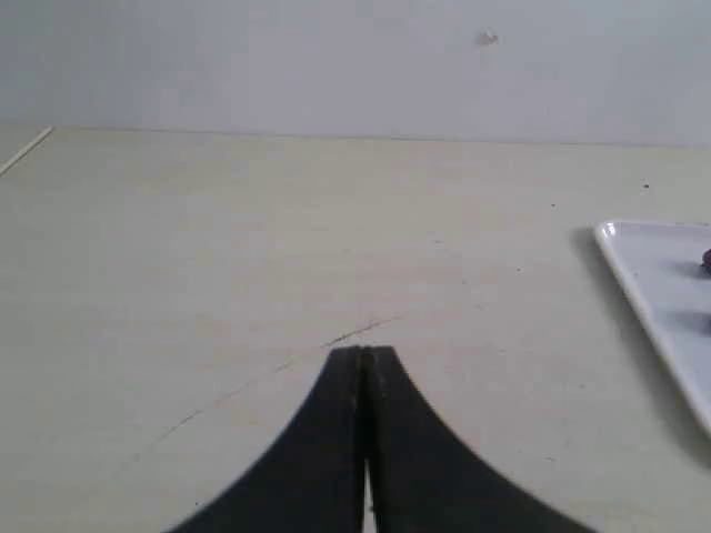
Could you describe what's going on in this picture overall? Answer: A mostly bare, light-coloured surface with scuffs and small dark specks fills the view, with a pale wall behind it. A whitish tray with dark items in it is cut off at the right edge, and a dark, pointed gripper reaches in from the bottom.
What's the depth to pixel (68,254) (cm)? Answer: 46.1
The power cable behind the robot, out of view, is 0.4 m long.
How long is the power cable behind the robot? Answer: The power cable is 0.4 m long.
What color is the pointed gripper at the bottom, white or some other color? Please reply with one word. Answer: Black
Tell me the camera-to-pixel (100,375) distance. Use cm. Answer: 35.2
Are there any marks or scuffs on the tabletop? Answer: Yes, there are some.
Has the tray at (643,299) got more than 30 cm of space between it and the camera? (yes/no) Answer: Yes.
